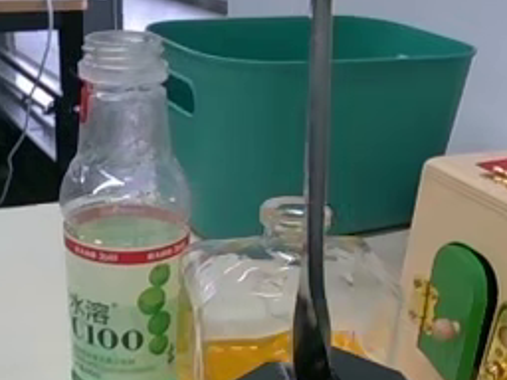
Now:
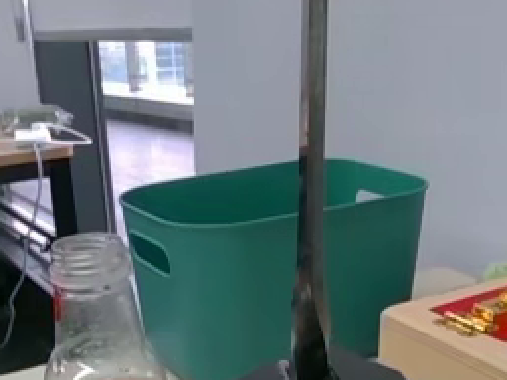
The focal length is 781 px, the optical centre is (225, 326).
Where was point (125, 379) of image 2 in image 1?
[145, 203]
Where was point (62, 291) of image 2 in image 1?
[90, 90]
